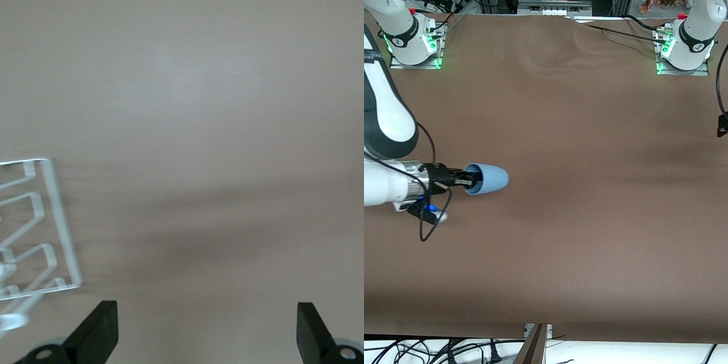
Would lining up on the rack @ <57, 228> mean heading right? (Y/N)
N.
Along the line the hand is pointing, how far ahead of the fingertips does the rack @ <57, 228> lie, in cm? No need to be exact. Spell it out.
Thirty-four centimetres.
